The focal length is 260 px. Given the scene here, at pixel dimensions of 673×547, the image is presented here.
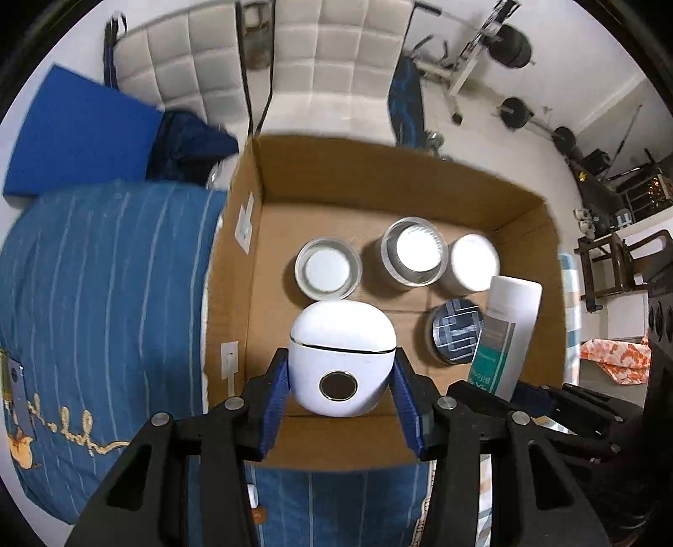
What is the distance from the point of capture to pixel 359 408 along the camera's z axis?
0.097 meters

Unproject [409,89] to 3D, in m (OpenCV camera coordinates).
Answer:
(0.399, -1.117, 1.103)

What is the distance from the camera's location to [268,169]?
255 mm

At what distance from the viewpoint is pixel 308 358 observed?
9.7cm

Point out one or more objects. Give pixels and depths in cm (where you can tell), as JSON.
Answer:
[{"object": "blue striped cover", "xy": [105, 274]}, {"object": "white lid", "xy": [328, 271], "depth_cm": 26.4}, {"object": "small white case", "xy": [343, 358], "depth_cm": 9.6}]

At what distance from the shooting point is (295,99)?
718 mm

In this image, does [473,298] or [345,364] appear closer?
[345,364]

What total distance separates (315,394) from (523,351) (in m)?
0.119

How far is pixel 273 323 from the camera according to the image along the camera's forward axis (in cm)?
27.9

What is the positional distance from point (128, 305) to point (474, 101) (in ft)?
7.822

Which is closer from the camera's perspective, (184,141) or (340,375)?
(340,375)

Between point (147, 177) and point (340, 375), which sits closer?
point (340, 375)

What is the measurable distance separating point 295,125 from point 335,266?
0.662 m

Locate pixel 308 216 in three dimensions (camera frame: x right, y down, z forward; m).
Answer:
(-0.037, -0.086, 0.305)

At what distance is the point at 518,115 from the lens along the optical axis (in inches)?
50.70

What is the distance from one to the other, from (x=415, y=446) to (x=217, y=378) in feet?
0.543

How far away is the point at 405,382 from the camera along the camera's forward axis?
0.086 metres

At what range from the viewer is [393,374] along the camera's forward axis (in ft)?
0.327
